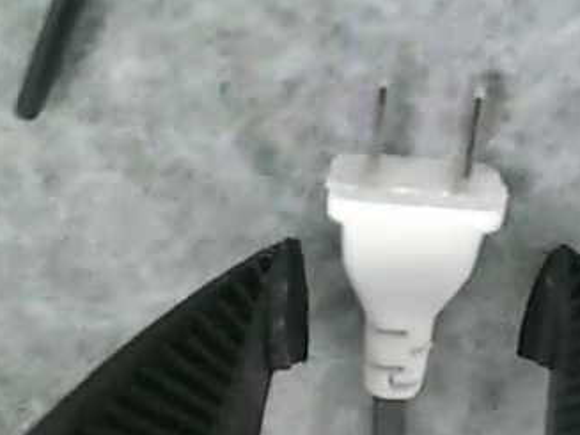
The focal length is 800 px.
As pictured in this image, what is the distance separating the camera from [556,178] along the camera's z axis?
11.9 cm

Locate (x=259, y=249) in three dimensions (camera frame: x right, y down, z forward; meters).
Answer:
(-0.005, 0.005, 0.127)

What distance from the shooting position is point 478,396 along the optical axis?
140 millimetres

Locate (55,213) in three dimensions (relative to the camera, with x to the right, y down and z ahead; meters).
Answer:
(-0.035, -0.001, 0.126)

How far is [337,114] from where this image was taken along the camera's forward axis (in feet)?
0.379

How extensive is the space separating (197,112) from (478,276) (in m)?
0.051

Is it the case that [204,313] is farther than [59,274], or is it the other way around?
[59,274]

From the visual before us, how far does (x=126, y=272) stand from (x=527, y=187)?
0.064 m

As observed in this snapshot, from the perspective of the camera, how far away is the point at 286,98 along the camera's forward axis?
11.5 centimetres

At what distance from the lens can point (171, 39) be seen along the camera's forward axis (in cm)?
11.1

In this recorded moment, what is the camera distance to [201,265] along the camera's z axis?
129 millimetres

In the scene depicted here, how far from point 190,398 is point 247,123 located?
40 millimetres

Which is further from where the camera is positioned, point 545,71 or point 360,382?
point 360,382

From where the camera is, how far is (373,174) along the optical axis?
0.115m

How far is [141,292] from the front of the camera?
132 millimetres

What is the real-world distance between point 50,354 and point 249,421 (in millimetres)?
48

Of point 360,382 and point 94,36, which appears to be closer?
point 94,36

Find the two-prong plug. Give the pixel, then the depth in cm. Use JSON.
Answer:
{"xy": [415, 222], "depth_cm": 11.2}
